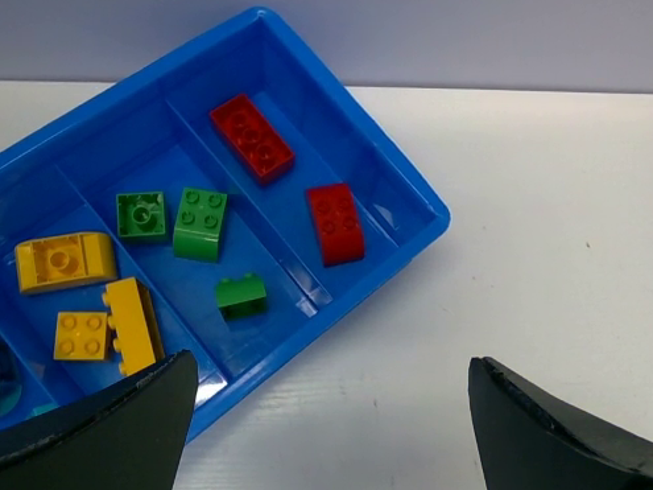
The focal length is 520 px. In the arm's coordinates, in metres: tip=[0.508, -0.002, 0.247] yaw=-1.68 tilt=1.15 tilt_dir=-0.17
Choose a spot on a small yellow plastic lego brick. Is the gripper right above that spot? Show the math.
Small yellow plastic lego brick: at (53, 263)
Going straight down, the gripper lands at: (303, 411)
Error right in the image ≈ -0.173 m
Error up in the image ≈ 0.092 m
Image right, in the arm's axes = (cos(yaw), sin(yaw)) = (cos(-1.68), sin(-1.68)) = (-0.109, -0.994)
Image up, in the arm's axes = (-sin(yaw), cos(yaw)) = (0.994, -0.109)
Move = error right × image right + error up × image up = -0.173 × (-0.109, -0.994) + 0.092 × (0.994, -0.109) = (0.110, 0.162) m
Target = tip + move = (0.508, -0.002) + (0.110, 0.162) = (0.618, 0.160) m
Length of the move = √(0.110² + 0.162²) = 0.196 m
Lined up (within 0.02 m)? 0.196 ≥ 0.02, so no
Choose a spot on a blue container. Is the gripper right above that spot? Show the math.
Blue container: at (144, 138)
Going straight down, the gripper lands at: (303, 411)
Error right in the image ≈ -0.120 m
Error up in the image ≈ 0.183 m
Image right, in the arm's axes = (cos(yaw), sin(yaw)) = (cos(-1.68), sin(-1.68)) = (-0.109, -0.994)
Image up, in the arm's axes = (-sin(yaw), cos(yaw)) = (0.994, -0.109)
Move = error right × image right + error up × image up = -0.120 × (-0.109, -0.994) + 0.183 × (0.994, -0.109) = (0.195, 0.099) m
Target = tip + move = (0.508, -0.002) + (0.195, 0.099) = (0.703, 0.097) m
Length of the move = √(0.195² + 0.099²) = 0.219 m
Lined up (within 0.02 m)? 0.219 ≥ 0.02, so no
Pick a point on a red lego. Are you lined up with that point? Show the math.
Red lego: at (257, 144)
Going straight down, the gripper lands at: (303, 411)
Error right in the image ≈ -0.042 m
Error up in the image ≈ 0.193 m
Image right, in the arm's axes = (cos(yaw), sin(yaw)) = (cos(-1.68), sin(-1.68)) = (-0.109, -0.994)
Image up, in the arm's axes = (-sin(yaw), cos(yaw)) = (0.994, -0.109)
Move = error right × image right + error up × image up = -0.042 × (-0.109, -0.994) + 0.193 × (0.994, -0.109) = (0.196, 0.021) m
Target = tip + move = (0.508, -0.002) + (0.196, 0.021) = (0.704, 0.019) m
Length of the move = √(0.196² + 0.021²) = 0.197 m
Lined up (within 0.02 m)? 0.197 ≥ 0.02, so no
